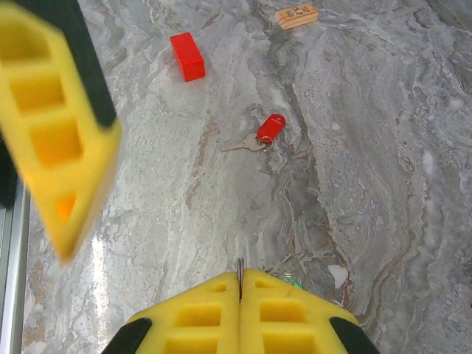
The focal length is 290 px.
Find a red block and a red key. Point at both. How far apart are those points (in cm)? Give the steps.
Red block: at (187, 56), depth ≈ 37.6 cm
Red key: at (269, 129), depth ≈ 34.9 cm
Difference in the image plane ≈ 14.5 cm
Depth difference = 37.6 − 34.9 = 2.7 cm
Distance = √(difference in the image plane² + depth difference²) = √(14.5² + 2.7²) = 14.7 cm
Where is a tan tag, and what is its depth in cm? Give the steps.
Location: (296, 15)
Opposite edges: (276, 21), (317, 11)
Size in pixels = √((317 − 276)² + (21 − 11)²) = 42 px
Physical size ≈ 6.6 cm
Depth = focal length × physical size ÷ size in pixels = 290 × 6.6 ÷ 42 = 45.6 cm
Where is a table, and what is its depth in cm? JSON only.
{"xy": [369, 184], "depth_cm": 32.3}
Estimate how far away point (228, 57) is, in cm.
41.6
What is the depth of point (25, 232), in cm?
29.6
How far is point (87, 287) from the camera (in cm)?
27.1
